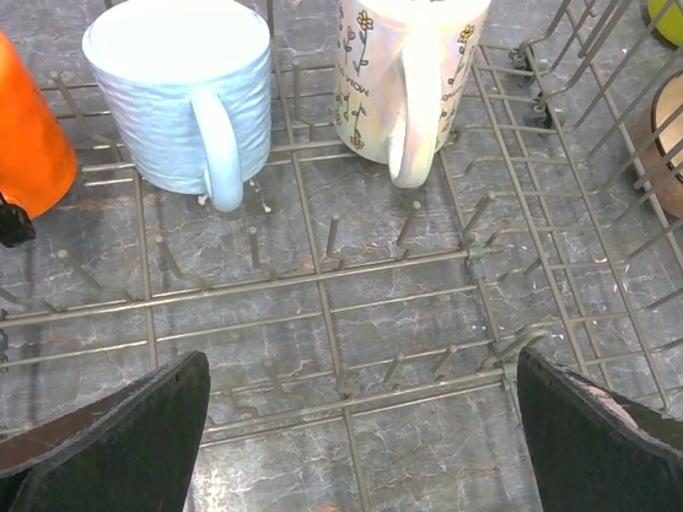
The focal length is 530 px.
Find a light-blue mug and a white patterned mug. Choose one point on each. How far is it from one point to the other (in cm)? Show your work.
Light-blue mug: at (177, 54), depth ≈ 28.1 cm
White patterned mug: at (408, 42), depth ≈ 28.5 cm
Gap in the image plane ≈ 12.3 cm
Depth gap = 28.5 − 28.1 = 0.4 cm
Total distance = √(gap in the image plane² + depth gap²) = √(12.3² + 0.4²) = 12.3 cm
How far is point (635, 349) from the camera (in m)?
0.404
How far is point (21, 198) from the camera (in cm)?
30.3
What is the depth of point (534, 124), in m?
0.462
